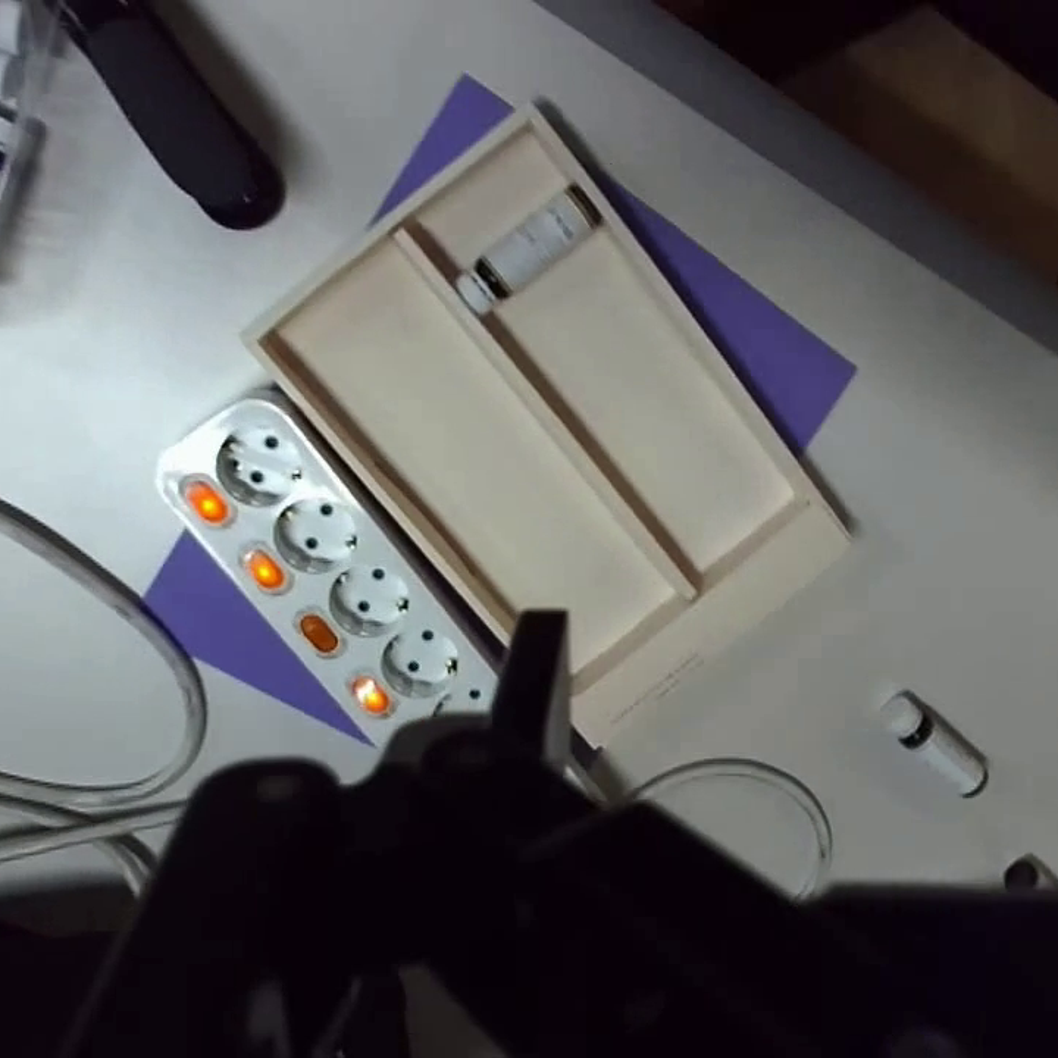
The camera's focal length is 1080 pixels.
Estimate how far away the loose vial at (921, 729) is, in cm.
71.5
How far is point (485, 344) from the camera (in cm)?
55.3
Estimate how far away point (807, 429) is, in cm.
61.6
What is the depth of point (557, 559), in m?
0.602
